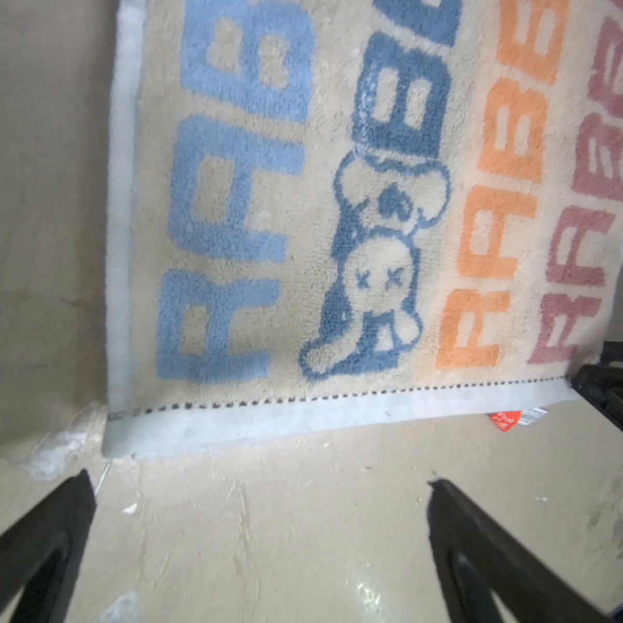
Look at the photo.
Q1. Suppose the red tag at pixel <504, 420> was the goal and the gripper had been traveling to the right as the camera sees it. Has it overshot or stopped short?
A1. stopped short

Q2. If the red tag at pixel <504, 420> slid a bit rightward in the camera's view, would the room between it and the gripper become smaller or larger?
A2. larger

